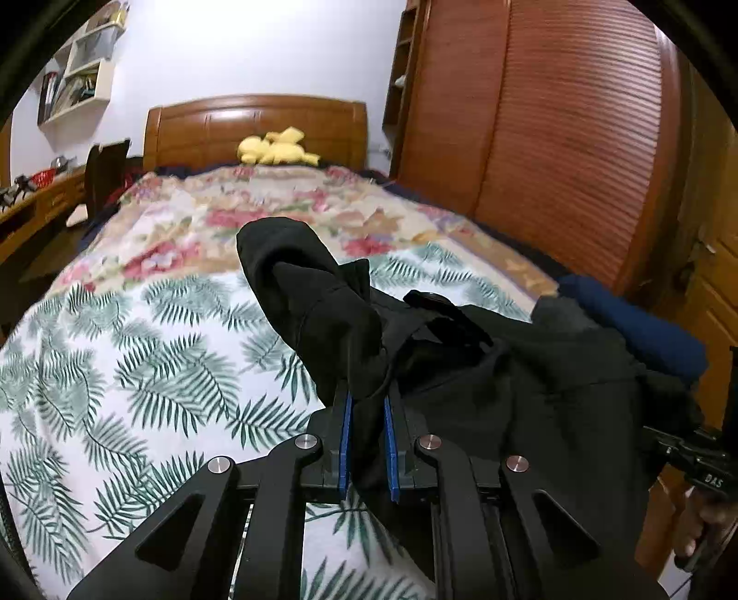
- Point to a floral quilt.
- [277, 208]
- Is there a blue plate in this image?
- nope
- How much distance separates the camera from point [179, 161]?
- 1249 mm
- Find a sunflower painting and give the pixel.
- I can't tell, because I don't see any sunflower painting.
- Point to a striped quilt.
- No striped quilt in view, so I can't say.
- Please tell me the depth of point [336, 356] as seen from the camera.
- 117 mm
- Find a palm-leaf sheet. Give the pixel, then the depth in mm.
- [139, 369], 311 mm
